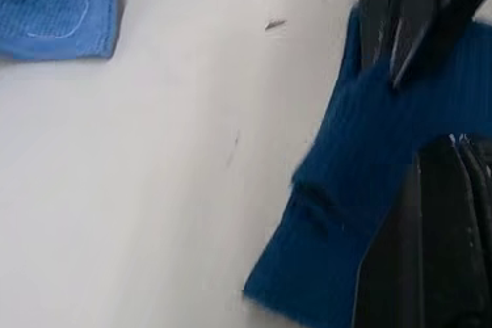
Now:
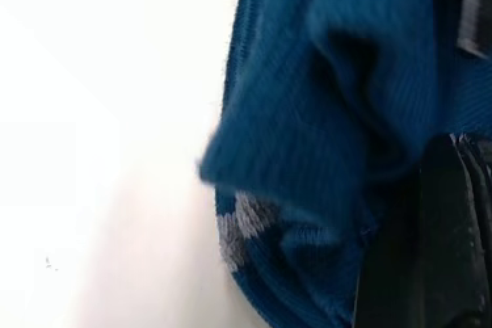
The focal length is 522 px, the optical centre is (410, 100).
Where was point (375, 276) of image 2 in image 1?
on the gripper
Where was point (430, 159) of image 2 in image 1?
on the gripper
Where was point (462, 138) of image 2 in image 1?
on the gripper
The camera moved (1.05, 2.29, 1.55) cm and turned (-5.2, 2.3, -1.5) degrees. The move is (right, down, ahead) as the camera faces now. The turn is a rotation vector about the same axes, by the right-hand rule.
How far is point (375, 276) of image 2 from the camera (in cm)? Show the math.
Match in image 1: it moves with the camera, so can't triangulate
Depth ≈ 6.2 cm
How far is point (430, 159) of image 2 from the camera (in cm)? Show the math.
Match in image 1: it moves with the camera, so can't triangulate
Depth ≈ 7.7 cm
